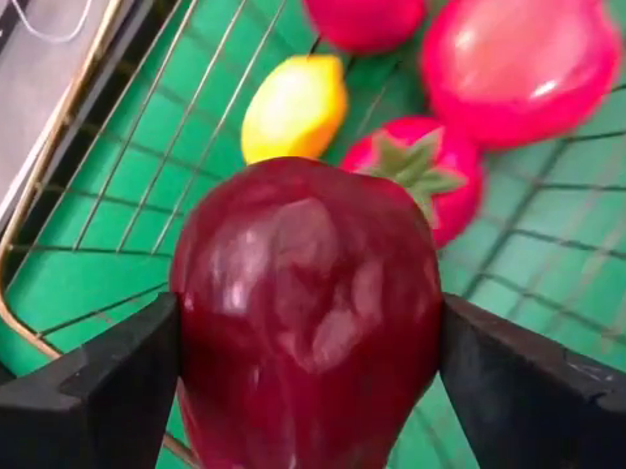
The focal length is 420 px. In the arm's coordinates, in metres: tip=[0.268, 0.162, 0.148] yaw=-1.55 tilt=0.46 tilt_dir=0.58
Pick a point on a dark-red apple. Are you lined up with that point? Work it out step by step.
Dark-red apple: at (304, 306)
Spot straight below the gripper: (310, 312)
Error right in the picture ≈ 0.003 m
Error up in the picture ≈ 0.004 m
Picture right, in the arm's axes = (cos(yaw), sin(yaw)) = (cos(-1.55), sin(-1.55)) = (0.021, -1.000)
Picture up, in the arm's axes = (-sin(yaw), cos(yaw)) = (1.000, 0.021)
Move = error right × picture right + error up × picture up = 0.003 × (0.021, -1.000) + 0.004 × (1.000, 0.021) = (0.004, -0.003) m
New position = tip + move = (0.268, 0.162) + (0.004, -0.003) = (0.272, 0.159) m
Distance to move = √(0.004² + (-0.003)²) = 0.005 m
Lined up (within 0.02 m)? 0.005 < 0.02, so yes
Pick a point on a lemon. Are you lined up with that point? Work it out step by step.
Lemon: at (295, 107)
Spot straight below the gripper: (310, 312)
Error right in the picture ≈ -0.024 m
Error up in the picture ≈ 0.090 m
Picture right, in the arm's axes = (cos(yaw), sin(yaw)) = (cos(-1.55), sin(-1.55)) = (0.021, -1.000)
Picture up, in the arm's axes = (-sin(yaw), cos(yaw)) = (1.000, 0.021)
Move = error right × picture right + error up × picture up = -0.024 × (0.021, -1.000) + 0.090 × (1.000, 0.021) = (0.089, 0.026) m
New position = tip + move = (0.268, 0.162) + (0.089, 0.026) = (0.357, 0.188) m
Distance to move = √(0.089² + 0.026²) = 0.093 m
Lined up (within 0.02 m)? 0.093 ≥ 0.02, so no
